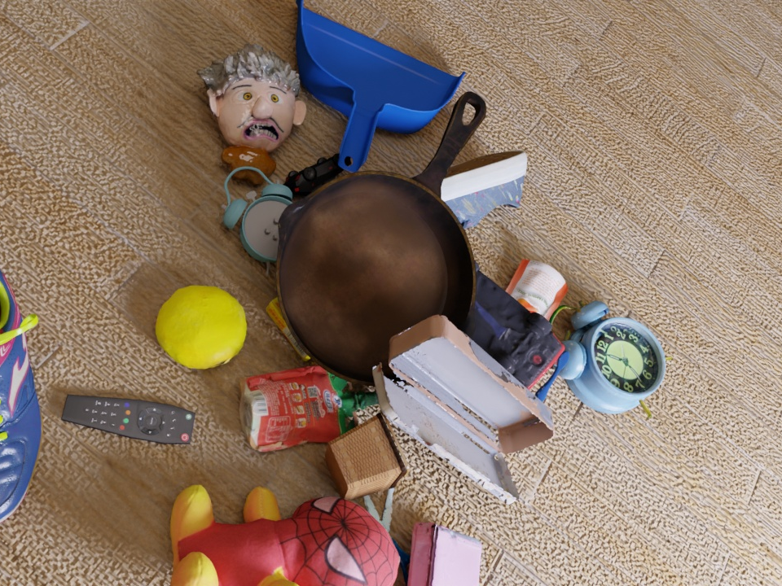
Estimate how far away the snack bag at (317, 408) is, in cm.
78.9
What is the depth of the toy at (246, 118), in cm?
87.5
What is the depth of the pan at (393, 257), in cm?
82.0
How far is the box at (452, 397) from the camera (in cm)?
77.3
